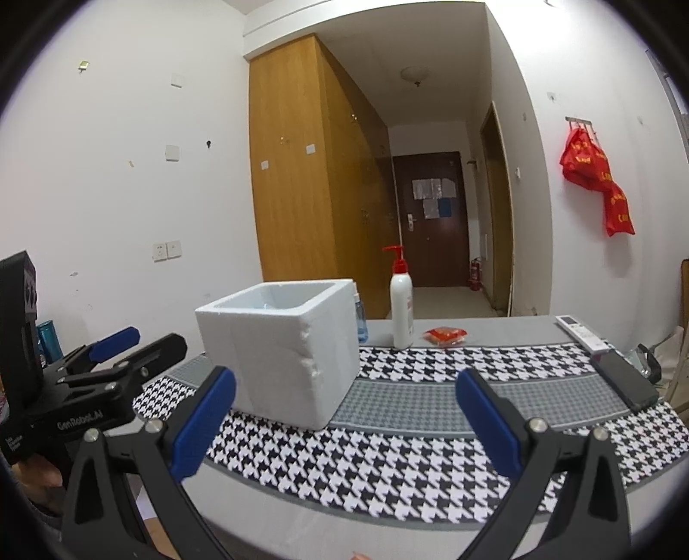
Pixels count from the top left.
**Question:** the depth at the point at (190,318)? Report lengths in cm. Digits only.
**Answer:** 123.2

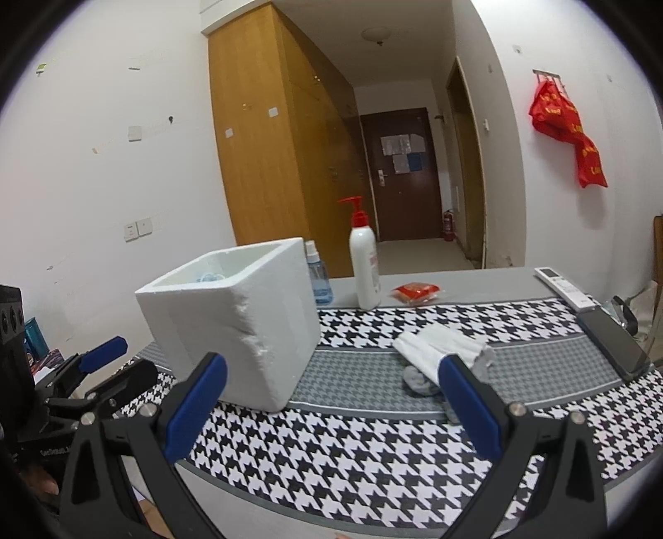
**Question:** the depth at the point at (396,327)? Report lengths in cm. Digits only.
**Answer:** 38.7

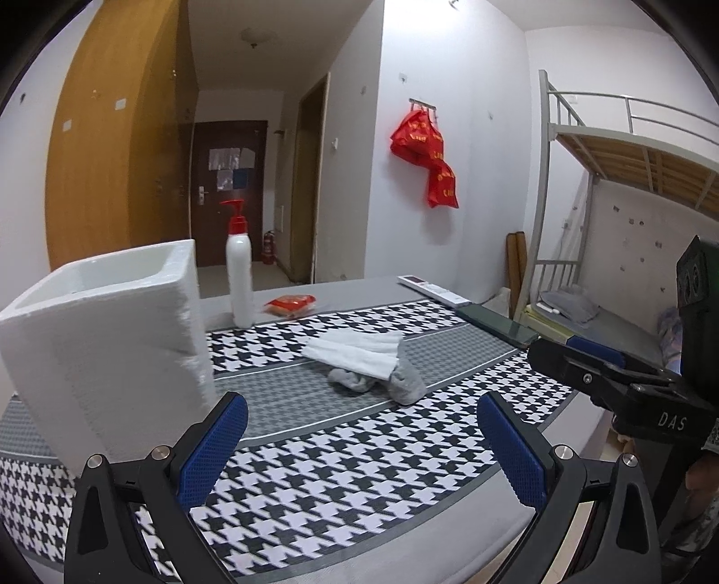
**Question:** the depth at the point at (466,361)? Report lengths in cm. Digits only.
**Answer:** 36.9

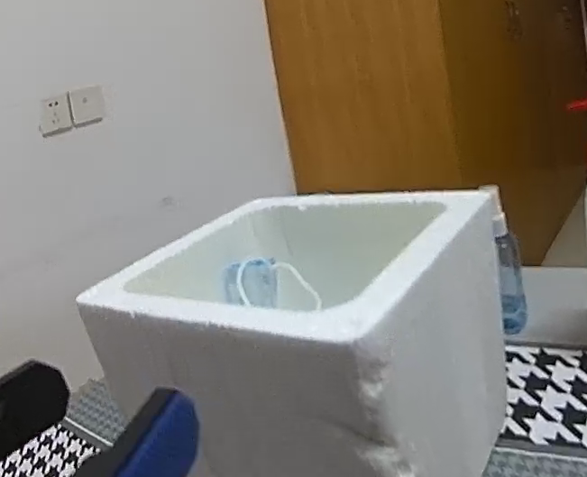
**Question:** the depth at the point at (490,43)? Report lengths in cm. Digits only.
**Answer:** 167.0

